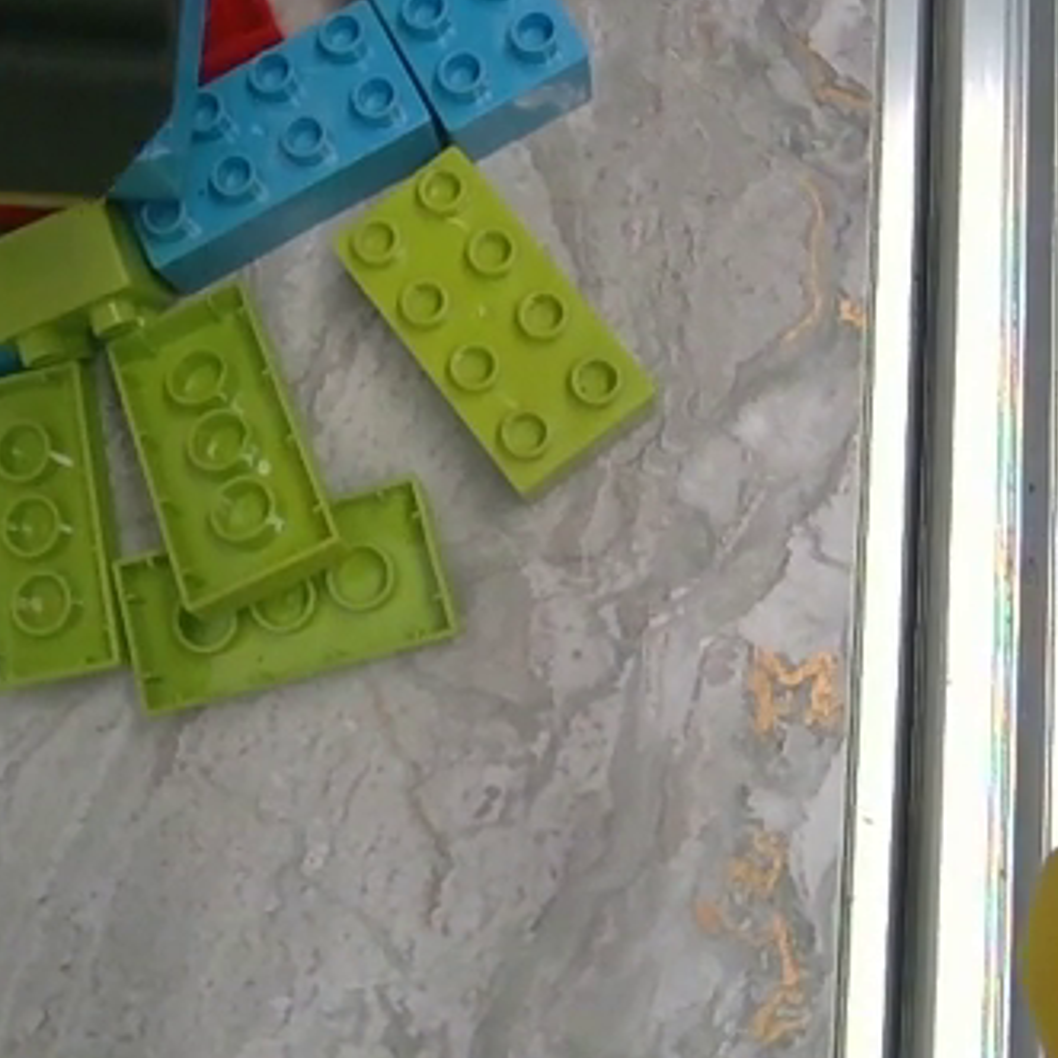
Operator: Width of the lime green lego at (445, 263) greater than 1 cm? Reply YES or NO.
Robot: YES
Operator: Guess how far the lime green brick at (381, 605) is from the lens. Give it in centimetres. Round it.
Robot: 24 cm
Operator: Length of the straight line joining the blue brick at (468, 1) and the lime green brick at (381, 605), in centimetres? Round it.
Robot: 12 cm
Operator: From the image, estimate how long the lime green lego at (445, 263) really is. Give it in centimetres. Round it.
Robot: 6 cm
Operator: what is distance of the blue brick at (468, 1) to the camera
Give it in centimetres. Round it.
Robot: 25 cm
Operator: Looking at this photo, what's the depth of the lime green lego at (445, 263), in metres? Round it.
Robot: 0.24 m
